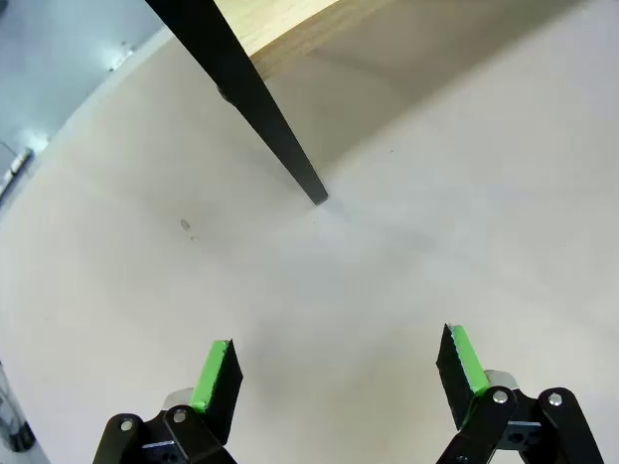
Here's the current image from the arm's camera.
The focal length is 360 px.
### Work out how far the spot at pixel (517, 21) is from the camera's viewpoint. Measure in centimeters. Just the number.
23.8

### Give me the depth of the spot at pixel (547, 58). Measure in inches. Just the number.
9.0

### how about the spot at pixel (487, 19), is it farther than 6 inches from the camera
Yes.

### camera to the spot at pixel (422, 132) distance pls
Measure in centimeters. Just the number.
23.9

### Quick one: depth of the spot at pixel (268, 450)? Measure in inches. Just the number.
9.0

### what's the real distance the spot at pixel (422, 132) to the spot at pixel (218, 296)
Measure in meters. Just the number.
0.186

